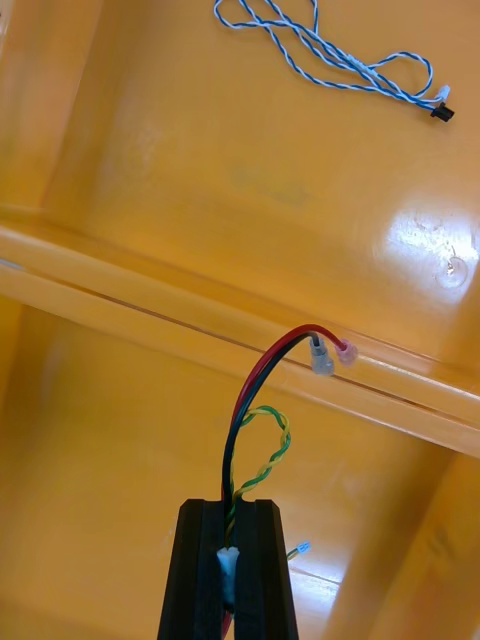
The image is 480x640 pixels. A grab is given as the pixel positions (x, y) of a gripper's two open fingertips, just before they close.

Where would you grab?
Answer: [[310, 329], [332, 389]]

